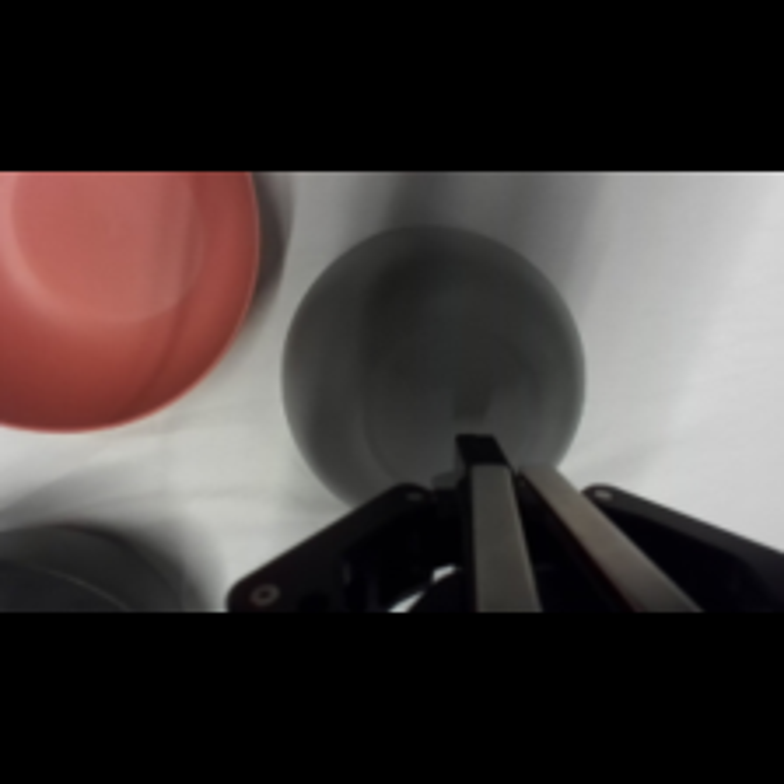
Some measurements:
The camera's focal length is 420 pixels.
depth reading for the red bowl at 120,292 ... 219mm.
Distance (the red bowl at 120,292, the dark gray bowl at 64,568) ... 139mm.
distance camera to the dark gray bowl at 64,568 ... 202mm.
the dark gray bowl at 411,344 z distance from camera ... 185mm.
